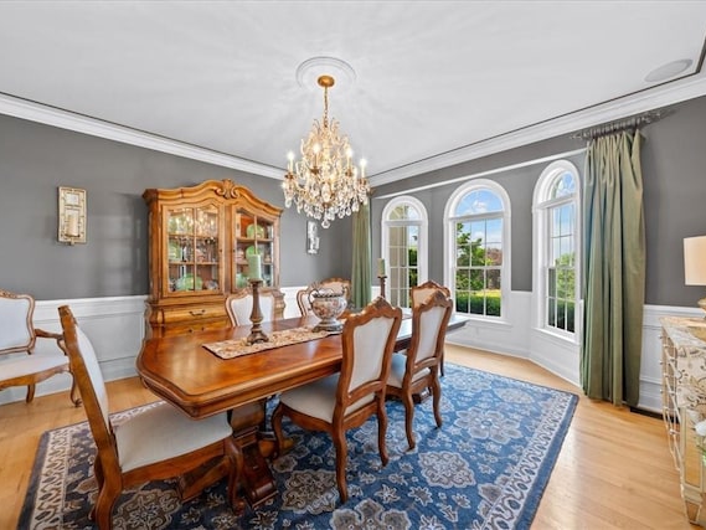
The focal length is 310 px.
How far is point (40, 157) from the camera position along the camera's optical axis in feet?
9.44

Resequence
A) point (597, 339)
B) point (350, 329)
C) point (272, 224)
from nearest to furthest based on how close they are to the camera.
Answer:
point (350, 329), point (597, 339), point (272, 224)

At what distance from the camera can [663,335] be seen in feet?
7.24

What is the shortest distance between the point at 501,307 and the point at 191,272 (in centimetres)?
382

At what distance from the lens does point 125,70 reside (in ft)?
7.39

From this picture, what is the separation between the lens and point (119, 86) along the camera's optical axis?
2463 mm

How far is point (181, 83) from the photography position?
2.44 meters

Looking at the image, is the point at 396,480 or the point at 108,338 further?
the point at 108,338

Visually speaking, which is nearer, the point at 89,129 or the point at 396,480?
the point at 396,480

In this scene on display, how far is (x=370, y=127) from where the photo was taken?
3228 mm

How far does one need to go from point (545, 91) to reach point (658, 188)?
124cm

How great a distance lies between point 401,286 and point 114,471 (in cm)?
424

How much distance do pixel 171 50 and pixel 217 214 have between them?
1.81 meters

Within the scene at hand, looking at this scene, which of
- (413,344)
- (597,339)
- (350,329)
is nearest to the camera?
(350,329)

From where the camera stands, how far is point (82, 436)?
7.25 ft

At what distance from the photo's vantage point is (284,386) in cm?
146

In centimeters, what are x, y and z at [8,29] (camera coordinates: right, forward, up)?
(-207, 186, 141)

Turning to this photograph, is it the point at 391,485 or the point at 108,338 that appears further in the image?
the point at 108,338

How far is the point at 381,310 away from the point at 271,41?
1.81 m

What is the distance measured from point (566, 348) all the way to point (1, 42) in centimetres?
515

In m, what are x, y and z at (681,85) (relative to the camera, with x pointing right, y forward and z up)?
(2.56, 2.45, 1.40)

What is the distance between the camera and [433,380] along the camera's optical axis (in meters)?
2.28

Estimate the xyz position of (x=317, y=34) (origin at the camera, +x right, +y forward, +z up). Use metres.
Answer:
(-0.22, 1.91, 1.41)
